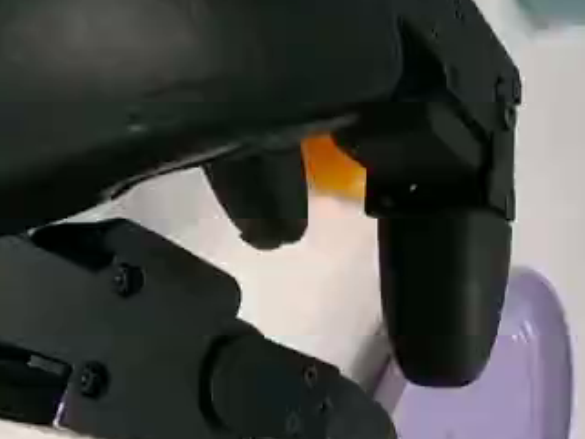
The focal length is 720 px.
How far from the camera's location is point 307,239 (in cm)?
25.3

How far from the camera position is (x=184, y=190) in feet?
0.717

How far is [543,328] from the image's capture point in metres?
0.387

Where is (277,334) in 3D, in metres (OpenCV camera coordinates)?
(-0.005, 0.040, 0.247)

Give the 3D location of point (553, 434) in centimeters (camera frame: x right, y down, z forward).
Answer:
(15.1, 12.6, 39.5)

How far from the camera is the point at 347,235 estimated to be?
269 mm

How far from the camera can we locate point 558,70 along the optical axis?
386 millimetres

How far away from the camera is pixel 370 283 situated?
11.06 inches

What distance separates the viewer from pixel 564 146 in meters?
0.400

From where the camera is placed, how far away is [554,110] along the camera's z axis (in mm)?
387

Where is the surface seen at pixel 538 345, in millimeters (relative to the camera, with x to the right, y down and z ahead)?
(139, 72, 390)

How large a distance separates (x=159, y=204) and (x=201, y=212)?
0.015 metres

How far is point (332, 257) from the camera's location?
26.4 cm
